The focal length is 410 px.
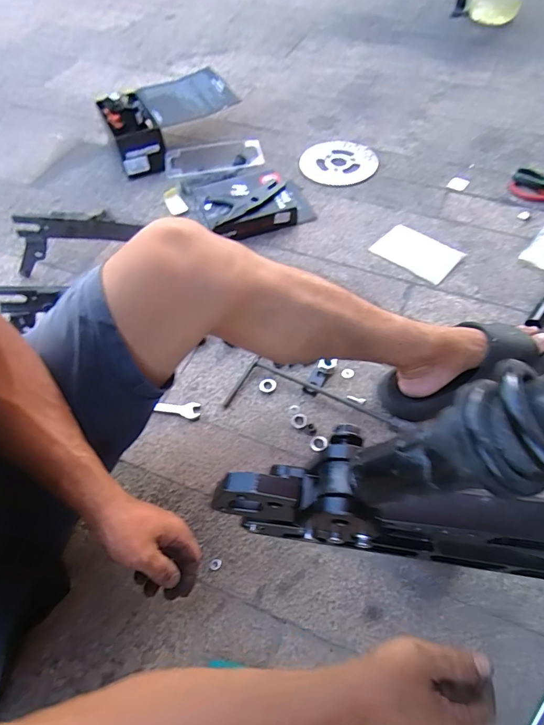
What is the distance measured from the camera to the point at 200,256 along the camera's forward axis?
41.2cm

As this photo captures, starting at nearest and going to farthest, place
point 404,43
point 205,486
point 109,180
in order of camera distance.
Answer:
1. point 205,486
2. point 109,180
3. point 404,43

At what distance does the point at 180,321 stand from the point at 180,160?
0.633 m

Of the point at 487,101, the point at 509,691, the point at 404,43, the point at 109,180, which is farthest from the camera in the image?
the point at 404,43

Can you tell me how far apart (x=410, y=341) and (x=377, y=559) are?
0.278 metres

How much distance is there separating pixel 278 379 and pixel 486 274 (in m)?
0.435

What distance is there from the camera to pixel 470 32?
1.357m

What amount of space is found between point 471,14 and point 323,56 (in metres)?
0.558

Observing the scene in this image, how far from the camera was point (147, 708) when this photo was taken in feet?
0.834

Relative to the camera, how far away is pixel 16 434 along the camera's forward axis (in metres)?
0.351

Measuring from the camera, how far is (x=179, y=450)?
57.6cm

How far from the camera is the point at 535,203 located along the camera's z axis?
854 millimetres

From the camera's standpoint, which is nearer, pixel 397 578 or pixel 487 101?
pixel 397 578

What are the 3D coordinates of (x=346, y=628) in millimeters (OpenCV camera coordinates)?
(85, 311, 427)

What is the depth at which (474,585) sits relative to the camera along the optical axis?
1.454 ft

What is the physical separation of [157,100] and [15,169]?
371 mm

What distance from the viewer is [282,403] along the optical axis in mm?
616

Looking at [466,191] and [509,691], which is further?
[466,191]

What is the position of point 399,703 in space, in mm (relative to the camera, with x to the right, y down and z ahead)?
(89, 242, 252)

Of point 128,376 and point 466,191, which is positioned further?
point 466,191

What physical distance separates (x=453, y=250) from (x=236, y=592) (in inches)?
27.67

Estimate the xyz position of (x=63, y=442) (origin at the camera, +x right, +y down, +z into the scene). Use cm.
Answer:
(-19.3, 7.9, 37.3)

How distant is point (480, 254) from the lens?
78.6 cm
